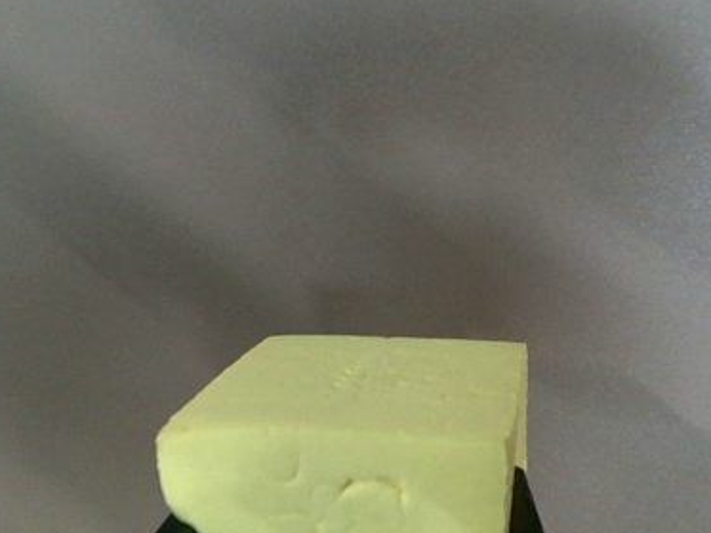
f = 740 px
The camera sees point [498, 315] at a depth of 211 mm.
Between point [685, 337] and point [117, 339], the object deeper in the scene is point [117, 339].
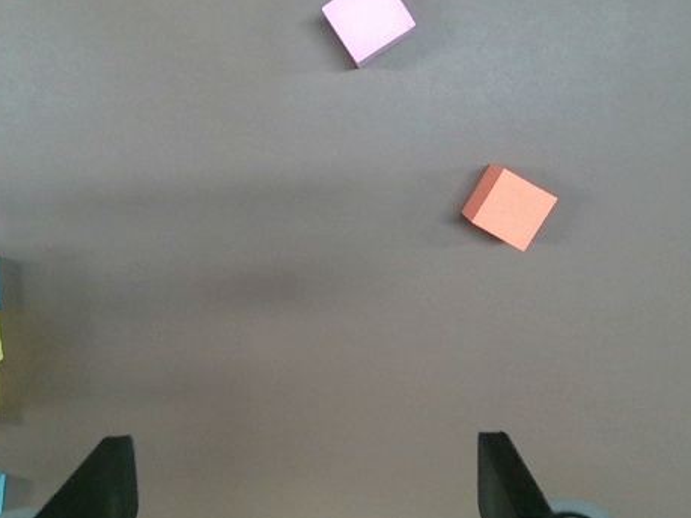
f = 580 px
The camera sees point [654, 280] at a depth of 615 mm.
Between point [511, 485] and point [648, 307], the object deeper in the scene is point [648, 307].
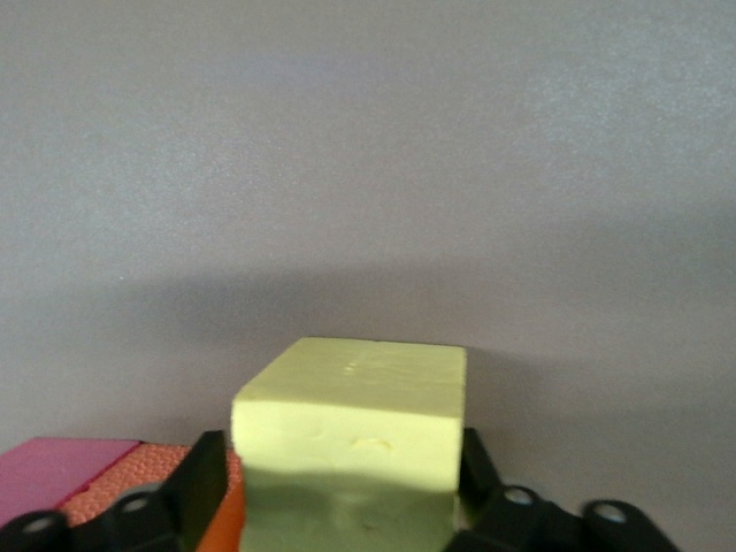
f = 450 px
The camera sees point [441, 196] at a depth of 157 mm.
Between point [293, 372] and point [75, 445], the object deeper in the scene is point [75, 445].
